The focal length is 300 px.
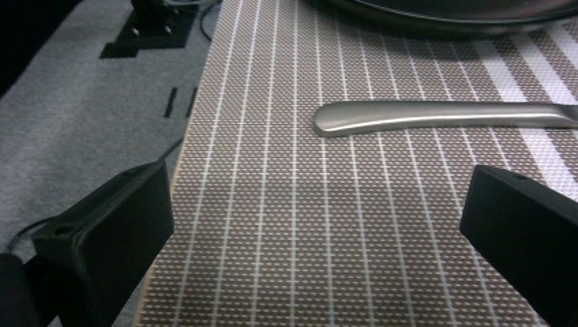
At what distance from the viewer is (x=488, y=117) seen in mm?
134

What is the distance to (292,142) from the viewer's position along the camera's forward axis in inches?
5.35

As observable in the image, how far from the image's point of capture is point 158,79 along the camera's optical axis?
1199mm

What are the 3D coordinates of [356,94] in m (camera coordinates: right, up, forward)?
(0.034, 0.035, 0.150)

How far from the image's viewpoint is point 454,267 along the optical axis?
0.103m

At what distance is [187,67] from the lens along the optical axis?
123.3 cm

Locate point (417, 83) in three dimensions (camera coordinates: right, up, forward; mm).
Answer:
(67, 41, 153)

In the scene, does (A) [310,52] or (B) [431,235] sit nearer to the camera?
(B) [431,235]

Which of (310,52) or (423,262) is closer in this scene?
(423,262)

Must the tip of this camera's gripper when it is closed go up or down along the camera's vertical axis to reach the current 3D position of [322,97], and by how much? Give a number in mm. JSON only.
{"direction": "up", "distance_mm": 41}

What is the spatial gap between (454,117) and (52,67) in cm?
164.9

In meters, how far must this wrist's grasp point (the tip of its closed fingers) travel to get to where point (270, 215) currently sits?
0.022

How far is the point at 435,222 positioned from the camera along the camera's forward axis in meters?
0.112

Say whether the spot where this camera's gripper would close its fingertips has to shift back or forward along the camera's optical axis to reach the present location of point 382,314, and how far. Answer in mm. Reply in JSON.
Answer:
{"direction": "back", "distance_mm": 17}

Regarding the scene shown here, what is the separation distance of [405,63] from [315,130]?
2.73 inches

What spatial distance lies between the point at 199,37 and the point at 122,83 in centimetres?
39.8

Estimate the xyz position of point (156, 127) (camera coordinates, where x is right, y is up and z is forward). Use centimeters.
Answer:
(-47.8, 13.1, 106.0)

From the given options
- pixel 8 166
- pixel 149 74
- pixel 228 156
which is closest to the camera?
pixel 228 156

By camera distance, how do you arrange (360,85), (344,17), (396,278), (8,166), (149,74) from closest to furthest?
1. (396,278)
2. (360,85)
3. (344,17)
4. (8,166)
5. (149,74)

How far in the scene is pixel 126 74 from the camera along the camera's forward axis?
1232 mm

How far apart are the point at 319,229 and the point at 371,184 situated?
29 mm

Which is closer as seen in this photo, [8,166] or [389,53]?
[389,53]

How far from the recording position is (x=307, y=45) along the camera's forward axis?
17.4cm

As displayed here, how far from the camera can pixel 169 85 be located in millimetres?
1179

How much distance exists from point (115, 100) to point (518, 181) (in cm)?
132.7

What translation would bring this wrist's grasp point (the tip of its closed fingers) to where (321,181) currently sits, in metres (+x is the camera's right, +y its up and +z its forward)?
(0.004, 0.000, 0.010)

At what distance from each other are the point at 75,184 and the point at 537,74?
1148 millimetres
